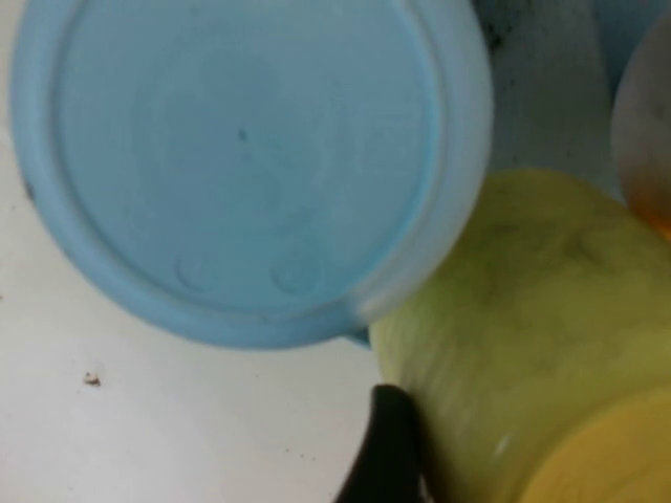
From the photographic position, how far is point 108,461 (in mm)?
274

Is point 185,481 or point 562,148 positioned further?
point 185,481

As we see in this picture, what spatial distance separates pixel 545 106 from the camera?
8.62 inches

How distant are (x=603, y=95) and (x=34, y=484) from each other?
0.28 meters

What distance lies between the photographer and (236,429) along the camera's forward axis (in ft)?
0.89

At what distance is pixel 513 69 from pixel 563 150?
33 mm

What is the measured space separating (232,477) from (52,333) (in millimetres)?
96

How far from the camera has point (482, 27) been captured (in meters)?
0.21

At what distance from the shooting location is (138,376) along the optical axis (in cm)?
26.2

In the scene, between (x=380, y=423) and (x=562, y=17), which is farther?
(x=562, y=17)

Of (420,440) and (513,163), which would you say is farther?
(513,163)

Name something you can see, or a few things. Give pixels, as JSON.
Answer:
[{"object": "yellow cup", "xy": [524, 347]}, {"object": "light blue cup", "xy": [253, 157]}]

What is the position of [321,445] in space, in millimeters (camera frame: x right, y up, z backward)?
(-5, -77, -271)

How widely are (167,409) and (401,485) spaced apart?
0.20 m

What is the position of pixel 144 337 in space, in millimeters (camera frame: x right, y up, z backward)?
(-76, -29, -257)

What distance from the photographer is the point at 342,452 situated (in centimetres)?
27.1

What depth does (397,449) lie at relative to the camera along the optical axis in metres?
0.09

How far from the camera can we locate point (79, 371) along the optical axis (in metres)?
0.26
